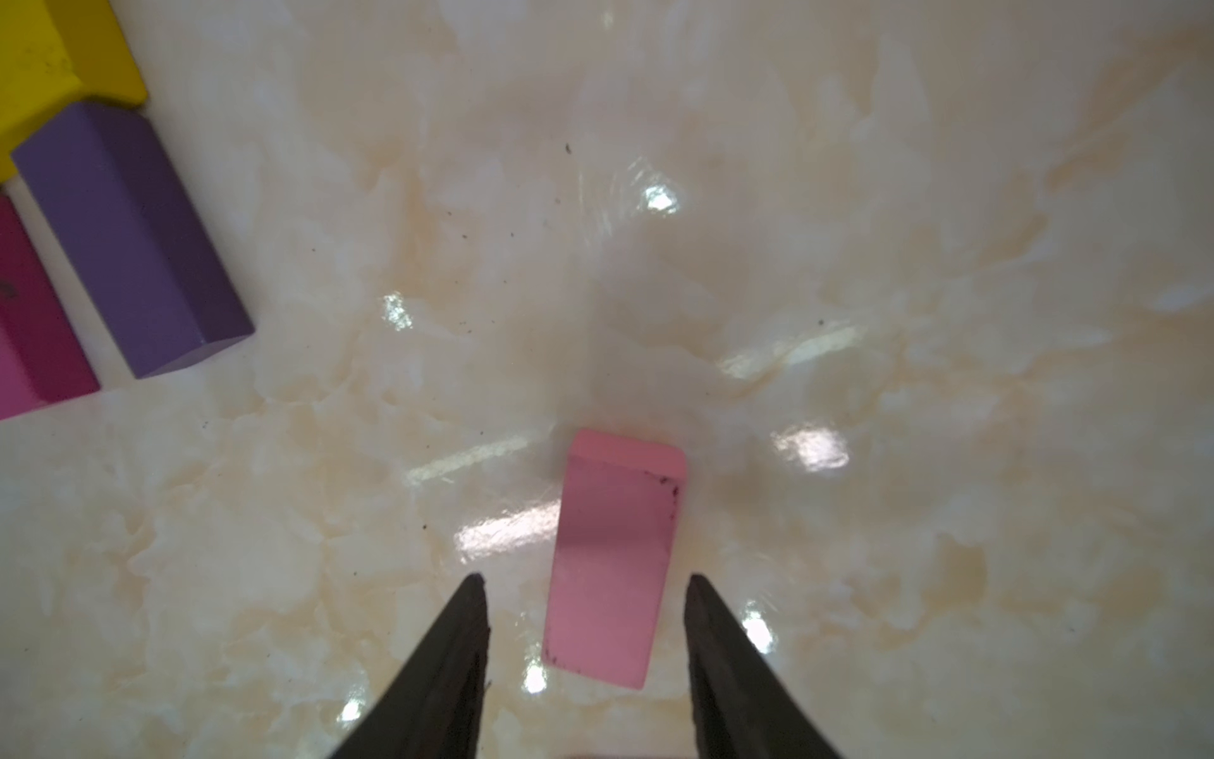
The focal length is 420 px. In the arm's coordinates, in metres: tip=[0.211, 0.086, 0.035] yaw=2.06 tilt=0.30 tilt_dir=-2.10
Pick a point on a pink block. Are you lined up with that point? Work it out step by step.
Pink block: at (615, 559)
Spot straight below the gripper: (604, 573)
Error right in the image ≈ 0.003 m
Error up in the image ≈ 0.004 m
Image right, in the arm's axes = (cos(yaw), sin(yaw)) = (cos(2.06), sin(2.06)) = (-0.470, 0.883)
Image up, in the arm's axes = (-sin(yaw), cos(yaw)) = (-0.883, -0.470)
Move = error right × image right + error up × image up = 0.003 × (-0.470, 0.883) + 0.004 × (-0.883, -0.470) = (-0.005, 0.001) m
Goal = tip + move = (0.211, 0.086) + (-0.005, 0.001) = (0.206, 0.087) m
Distance to move = √((-0.005)² + 0.001²) = 0.005 m
Lined up (within 0.02 m)? 0.005 < 0.02, so yes
